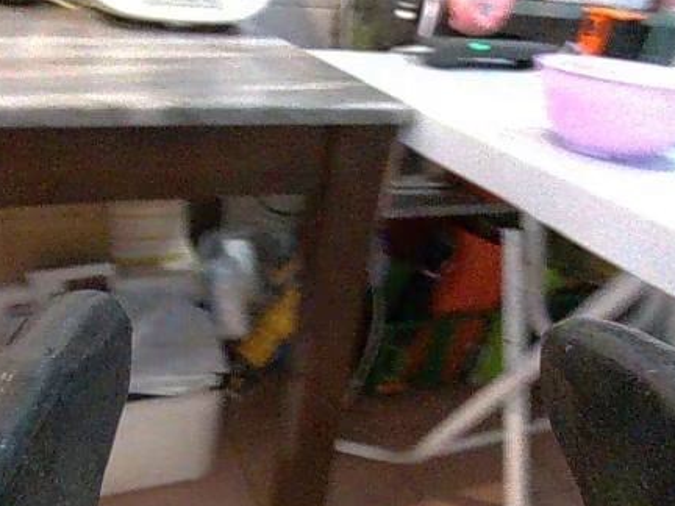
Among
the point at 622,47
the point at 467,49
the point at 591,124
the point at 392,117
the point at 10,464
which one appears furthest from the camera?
the point at 622,47

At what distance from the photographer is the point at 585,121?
500mm

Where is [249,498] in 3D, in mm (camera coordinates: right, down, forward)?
(-145, 405, 1019)

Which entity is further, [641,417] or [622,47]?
[622,47]

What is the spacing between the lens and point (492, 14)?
3.023 ft

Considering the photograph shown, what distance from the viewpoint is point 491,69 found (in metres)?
0.86

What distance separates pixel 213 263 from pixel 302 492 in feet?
1.45

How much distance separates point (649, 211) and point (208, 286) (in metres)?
0.81

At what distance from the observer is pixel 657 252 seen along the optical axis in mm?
407

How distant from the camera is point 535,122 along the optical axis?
2.008 ft

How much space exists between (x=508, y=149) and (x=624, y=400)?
46.5cm

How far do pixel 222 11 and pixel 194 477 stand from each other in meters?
0.72

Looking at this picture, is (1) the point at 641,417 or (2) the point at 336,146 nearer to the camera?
(1) the point at 641,417

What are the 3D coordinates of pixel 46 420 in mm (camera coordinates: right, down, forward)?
(-31, 18, 65)

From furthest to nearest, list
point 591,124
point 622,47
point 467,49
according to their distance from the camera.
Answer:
point 622,47 → point 467,49 → point 591,124

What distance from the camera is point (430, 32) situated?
0.96 metres

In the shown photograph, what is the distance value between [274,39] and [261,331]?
1.595ft

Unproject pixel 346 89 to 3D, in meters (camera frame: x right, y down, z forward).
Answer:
(0.008, -0.160, 0.640)

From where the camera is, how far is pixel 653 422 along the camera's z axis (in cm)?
7.5

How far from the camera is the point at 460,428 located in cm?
89.2

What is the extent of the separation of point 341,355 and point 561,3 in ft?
2.20

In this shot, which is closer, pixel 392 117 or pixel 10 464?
pixel 10 464

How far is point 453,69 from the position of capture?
836 millimetres
